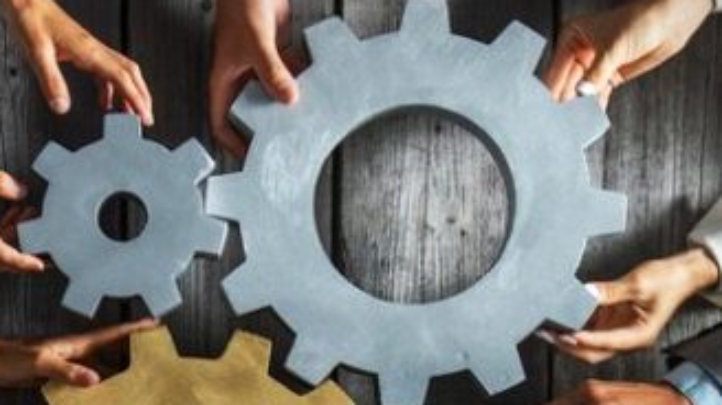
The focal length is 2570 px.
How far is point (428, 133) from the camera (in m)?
2.47
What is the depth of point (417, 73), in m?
2.35
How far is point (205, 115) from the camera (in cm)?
247.7
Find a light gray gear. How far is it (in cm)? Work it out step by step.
Position in the image: (520, 157)
Edges: (234, 307), (595, 104)
Span in the image = sqrt((595 - 234)^2 + (307 - 104)^2) = 414 px
Real span: about 37.9 cm
Distance = focal length * real span / span in the image = 2570 * 37.9 / 414 = 235.3 cm
